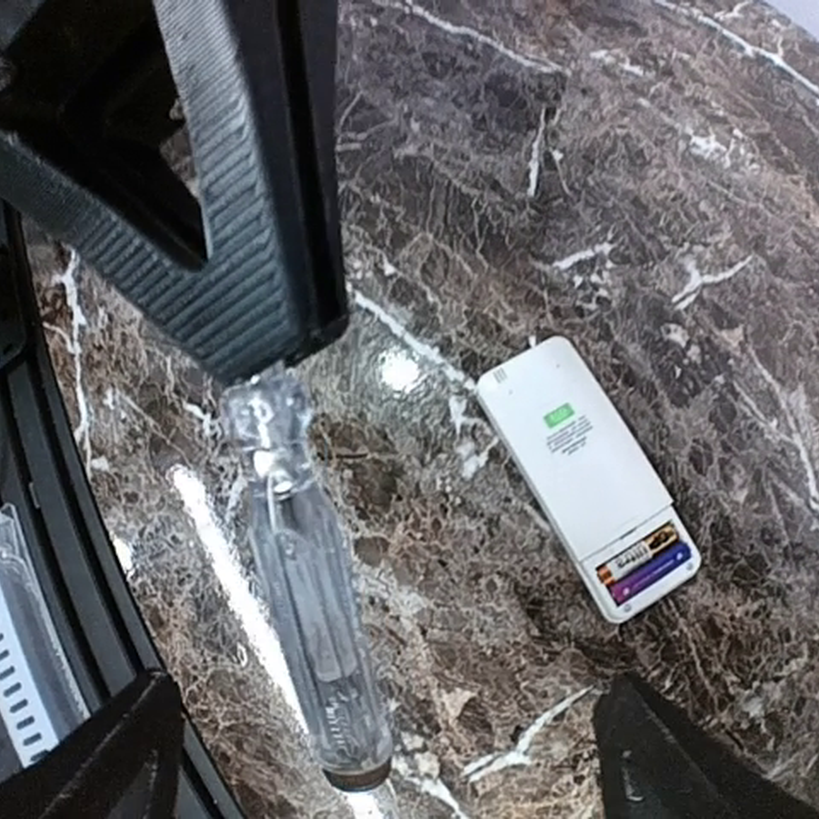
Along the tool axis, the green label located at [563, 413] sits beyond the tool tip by 18.3 centimetres.
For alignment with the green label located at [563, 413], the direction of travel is right.
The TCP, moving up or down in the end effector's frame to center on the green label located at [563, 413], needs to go 3.1 centimetres down.
